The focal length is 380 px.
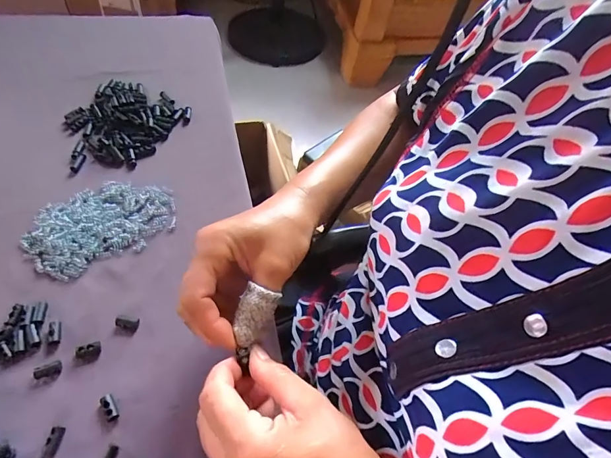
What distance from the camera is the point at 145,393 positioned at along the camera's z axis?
11.23 inches

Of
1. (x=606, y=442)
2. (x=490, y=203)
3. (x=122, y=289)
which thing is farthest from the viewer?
(x=122, y=289)

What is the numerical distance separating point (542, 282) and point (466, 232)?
0.044 m

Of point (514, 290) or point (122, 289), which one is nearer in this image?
point (514, 290)

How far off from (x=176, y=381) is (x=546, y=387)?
0.243m

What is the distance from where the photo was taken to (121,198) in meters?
0.393

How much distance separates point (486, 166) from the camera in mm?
223

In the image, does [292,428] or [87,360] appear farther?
[87,360]

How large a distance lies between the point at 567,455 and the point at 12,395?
35.1cm

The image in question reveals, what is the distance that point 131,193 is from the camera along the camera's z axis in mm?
398

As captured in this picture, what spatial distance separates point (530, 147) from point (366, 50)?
4.708 feet

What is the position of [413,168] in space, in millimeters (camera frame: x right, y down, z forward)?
(75, -42, 272)

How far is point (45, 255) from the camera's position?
0.338 m

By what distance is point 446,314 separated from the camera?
214 millimetres

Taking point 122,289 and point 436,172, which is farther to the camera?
point 122,289

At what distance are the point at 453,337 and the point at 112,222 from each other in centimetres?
32.5

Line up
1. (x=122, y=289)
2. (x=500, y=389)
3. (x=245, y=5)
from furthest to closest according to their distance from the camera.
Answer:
(x=245, y=5) > (x=122, y=289) > (x=500, y=389)

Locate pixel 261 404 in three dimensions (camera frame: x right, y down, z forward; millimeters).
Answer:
(-31, 120, 257)

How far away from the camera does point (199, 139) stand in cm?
48.1

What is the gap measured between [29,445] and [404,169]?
33.5 centimetres

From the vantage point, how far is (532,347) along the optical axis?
0.595ft

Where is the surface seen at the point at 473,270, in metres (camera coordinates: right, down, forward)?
(0.090, 0.023, 0.212)

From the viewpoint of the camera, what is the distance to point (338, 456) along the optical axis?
0.194 meters
